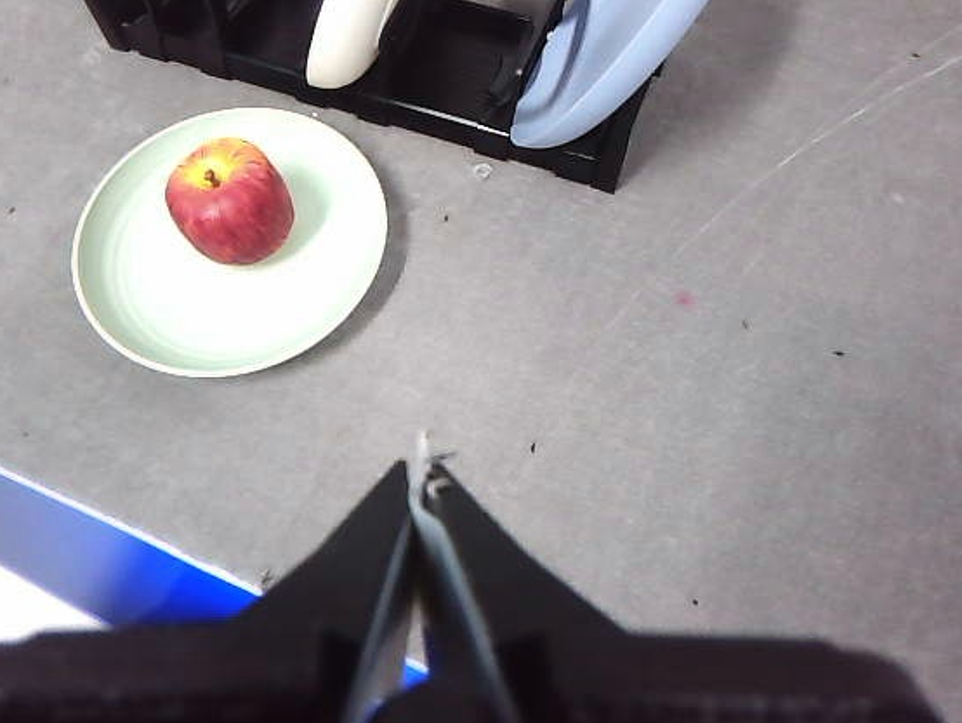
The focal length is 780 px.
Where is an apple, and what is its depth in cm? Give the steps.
Pixel: (230, 205)
Opposite edges: (193, 153), (269, 255)
Span in pixels = √((269 - 193)² + (255 - 153)²) = 127 px
True span ≈ 7.4 cm
Depth = focal length × true span / span in pixels = 780 × 7.4 / 127 = 45.4 cm
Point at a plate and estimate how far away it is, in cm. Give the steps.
Pixel: (181, 313)
Opposite edges: (85, 315), (373, 171)
Span in pixels = √((373 - 85)² + (315 - 171)²) = 322 px
True span ≈ 19.9 cm
Depth = focal length × true span / span in pixels = 780 × 19.9 / 322 = 48.2 cm
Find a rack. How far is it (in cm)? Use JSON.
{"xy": [230, 26], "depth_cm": 56.5}
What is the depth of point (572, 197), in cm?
51.7
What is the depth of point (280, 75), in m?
0.554
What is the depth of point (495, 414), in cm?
45.6
